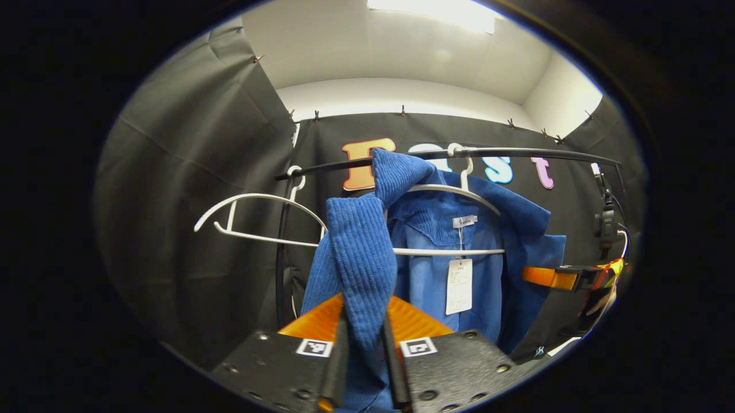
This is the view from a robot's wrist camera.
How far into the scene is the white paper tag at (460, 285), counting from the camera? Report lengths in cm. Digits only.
22.4
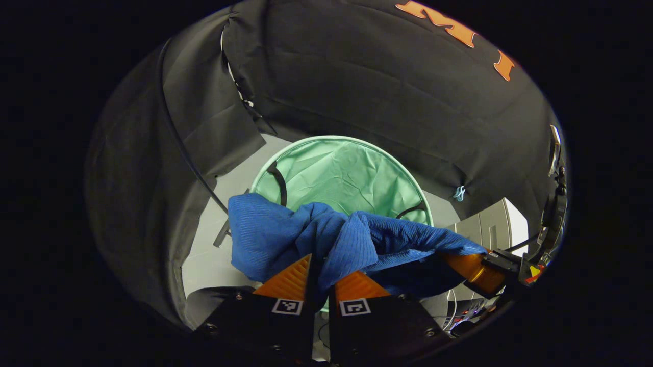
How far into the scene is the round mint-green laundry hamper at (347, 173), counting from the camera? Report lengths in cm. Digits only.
41.4
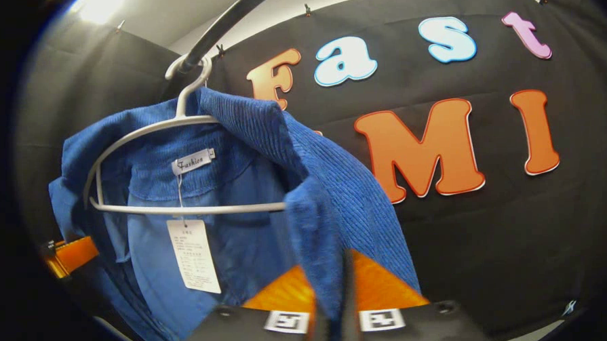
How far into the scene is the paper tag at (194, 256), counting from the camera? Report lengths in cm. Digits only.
20.3
